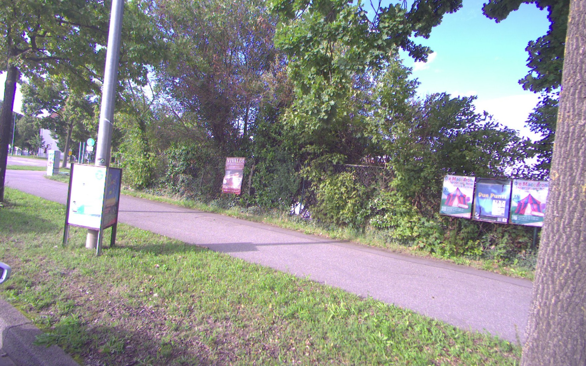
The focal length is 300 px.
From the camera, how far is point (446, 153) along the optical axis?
673 centimetres

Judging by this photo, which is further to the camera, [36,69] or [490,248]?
[36,69]

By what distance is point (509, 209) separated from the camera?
6044mm

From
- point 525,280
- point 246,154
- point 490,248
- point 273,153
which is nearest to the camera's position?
point 525,280

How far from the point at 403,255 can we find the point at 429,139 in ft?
10.9

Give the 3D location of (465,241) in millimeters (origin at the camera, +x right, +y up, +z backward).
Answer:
(3887, -1098, -6836)

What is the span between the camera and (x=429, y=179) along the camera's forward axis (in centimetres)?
678

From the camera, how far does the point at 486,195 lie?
6.26 metres

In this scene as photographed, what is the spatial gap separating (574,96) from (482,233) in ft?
19.2

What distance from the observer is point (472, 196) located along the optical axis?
6.39m

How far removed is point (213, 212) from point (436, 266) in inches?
266

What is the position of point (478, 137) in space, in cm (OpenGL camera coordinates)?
(408, 116, -668)

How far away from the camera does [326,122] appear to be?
14.4 feet

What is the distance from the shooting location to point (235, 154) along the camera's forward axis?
35.5ft

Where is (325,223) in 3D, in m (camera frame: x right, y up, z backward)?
(0.83, -0.83, -8.09)

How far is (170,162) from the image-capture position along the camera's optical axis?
47.3 feet

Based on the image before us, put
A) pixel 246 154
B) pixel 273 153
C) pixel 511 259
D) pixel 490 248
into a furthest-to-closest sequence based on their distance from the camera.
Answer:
pixel 246 154 → pixel 273 153 → pixel 490 248 → pixel 511 259

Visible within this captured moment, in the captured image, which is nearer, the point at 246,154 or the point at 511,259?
the point at 511,259

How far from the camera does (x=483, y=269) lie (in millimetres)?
5821

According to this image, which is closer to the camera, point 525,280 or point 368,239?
point 525,280

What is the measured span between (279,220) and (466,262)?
478cm

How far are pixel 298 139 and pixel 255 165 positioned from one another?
1.87 meters

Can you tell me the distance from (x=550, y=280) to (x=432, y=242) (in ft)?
6.61
